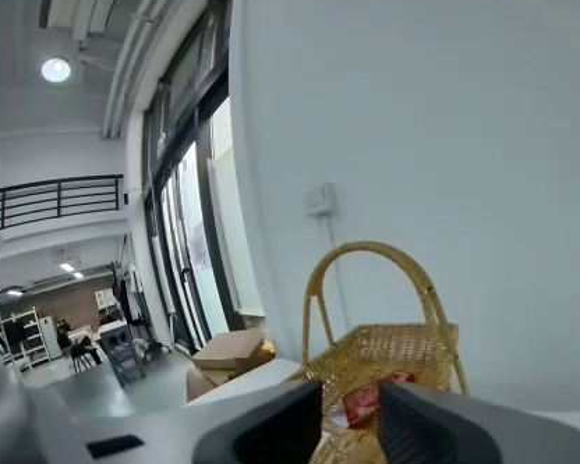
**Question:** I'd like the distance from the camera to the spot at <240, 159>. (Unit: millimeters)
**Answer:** 875mm

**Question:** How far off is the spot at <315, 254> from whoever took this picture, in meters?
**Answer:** 0.638m

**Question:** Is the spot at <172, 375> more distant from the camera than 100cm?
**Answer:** Yes

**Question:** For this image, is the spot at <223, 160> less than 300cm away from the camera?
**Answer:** Yes

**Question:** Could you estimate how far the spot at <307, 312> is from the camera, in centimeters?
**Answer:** 22.6cm

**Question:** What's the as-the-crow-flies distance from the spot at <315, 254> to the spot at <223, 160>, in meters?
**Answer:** 1.366m

